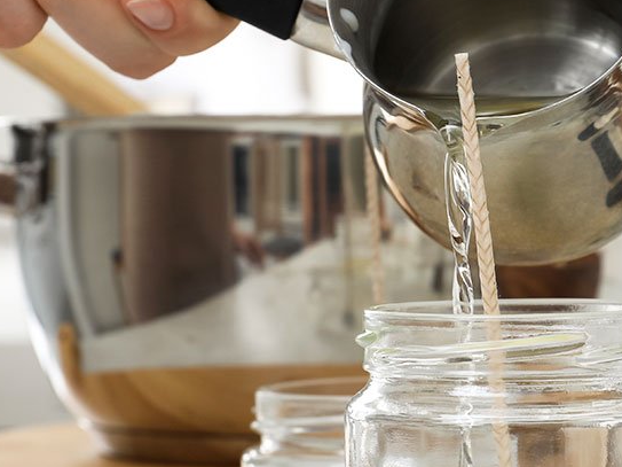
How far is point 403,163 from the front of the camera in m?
0.64

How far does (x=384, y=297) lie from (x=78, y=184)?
182mm

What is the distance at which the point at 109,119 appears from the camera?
3.13 ft

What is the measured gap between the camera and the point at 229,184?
948 mm

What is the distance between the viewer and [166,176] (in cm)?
96

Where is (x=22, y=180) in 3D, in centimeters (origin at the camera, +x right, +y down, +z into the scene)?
(-16, -3, 102)

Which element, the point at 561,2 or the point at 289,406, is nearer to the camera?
the point at 561,2

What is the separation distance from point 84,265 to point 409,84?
13.7 inches

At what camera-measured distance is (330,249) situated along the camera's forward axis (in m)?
0.95

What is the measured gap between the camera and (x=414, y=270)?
95 cm

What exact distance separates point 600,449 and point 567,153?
10cm

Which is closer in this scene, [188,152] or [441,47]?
[441,47]

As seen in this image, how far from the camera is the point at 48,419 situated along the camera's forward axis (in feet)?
5.10

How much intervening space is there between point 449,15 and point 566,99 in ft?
0.35

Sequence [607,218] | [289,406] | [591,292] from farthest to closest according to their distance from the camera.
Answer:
[591,292] → [289,406] → [607,218]

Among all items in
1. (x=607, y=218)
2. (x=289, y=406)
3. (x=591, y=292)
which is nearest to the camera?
(x=607, y=218)

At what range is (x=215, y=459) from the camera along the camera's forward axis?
3.32 feet

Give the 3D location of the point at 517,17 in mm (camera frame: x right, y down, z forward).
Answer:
(79, -83, 697)

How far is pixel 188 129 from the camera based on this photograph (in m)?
0.95

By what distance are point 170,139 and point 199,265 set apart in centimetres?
7

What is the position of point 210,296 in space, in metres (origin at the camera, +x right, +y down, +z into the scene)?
(-0.05, 0.03, 0.96)

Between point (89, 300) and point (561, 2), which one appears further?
point (89, 300)

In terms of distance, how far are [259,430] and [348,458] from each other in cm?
20
